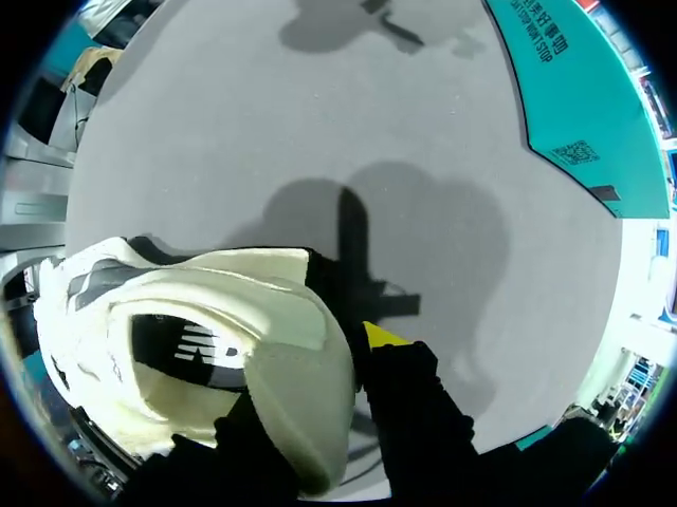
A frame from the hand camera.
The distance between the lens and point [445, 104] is 5.6in.
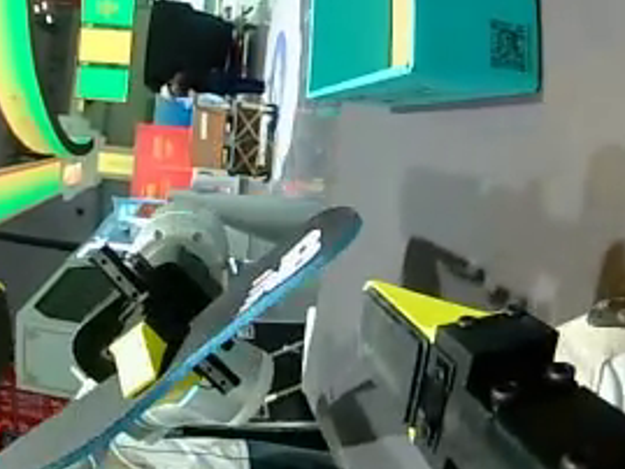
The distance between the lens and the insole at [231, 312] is 9.0in.
